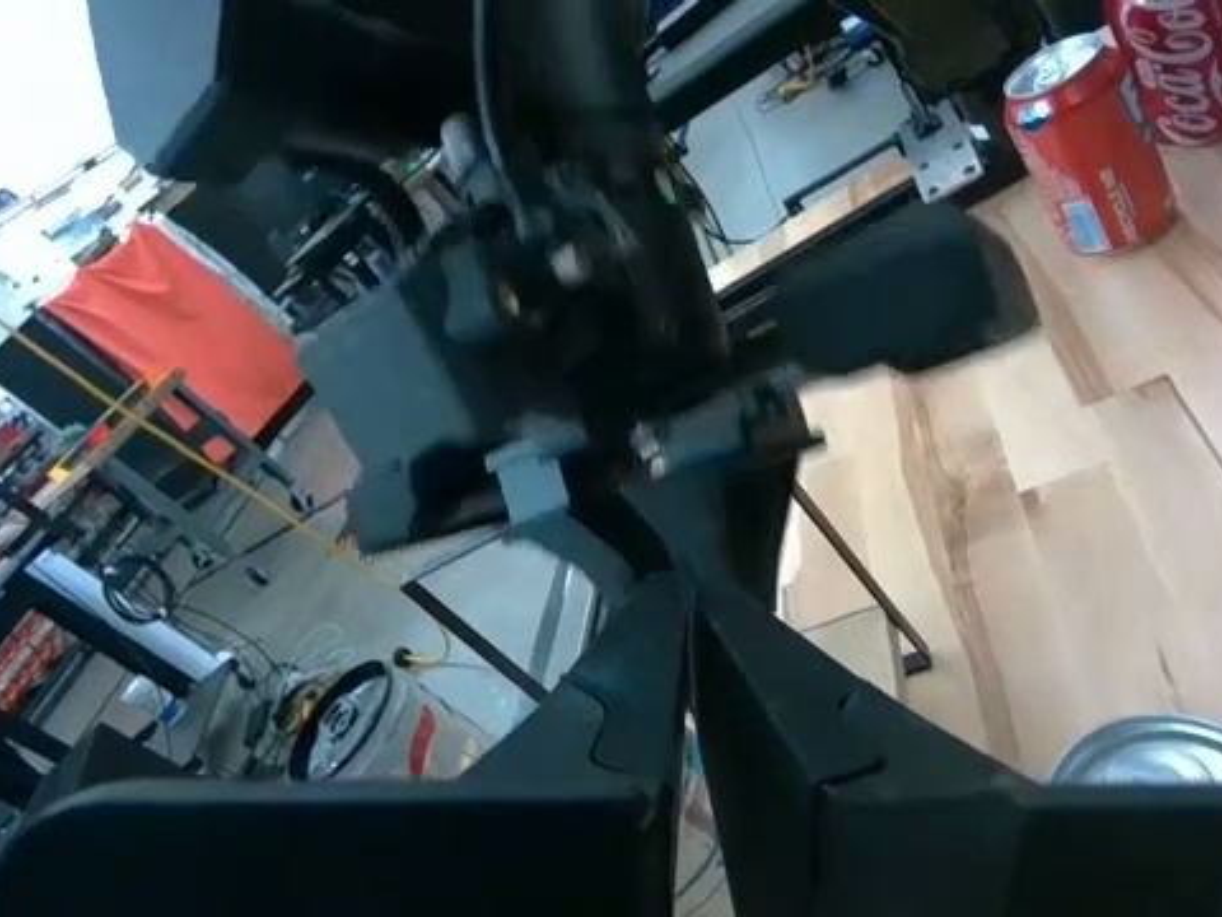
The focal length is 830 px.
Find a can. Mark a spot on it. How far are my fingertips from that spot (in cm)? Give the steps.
Where the fingertips would meet: at (687, 610), depth ~ 11.0 cm
Can: at (1075, 123), depth ~ 46.5 cm
Forward = object depth - fingertip depth = 46.5 - 11.0 = 35.5 cm
Right of the fingertips ~ 25.5 cm
Down from the fingertips ~ -21.4 cm
Total distance = sqrt(forward**2 + right**2 + down**2) = sqrt(35.5**2 + 25.5**2 + (-21.4)**2) = 48.7 cm
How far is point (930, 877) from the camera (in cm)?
4.3
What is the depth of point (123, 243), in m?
4.911
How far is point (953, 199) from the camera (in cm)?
66.1
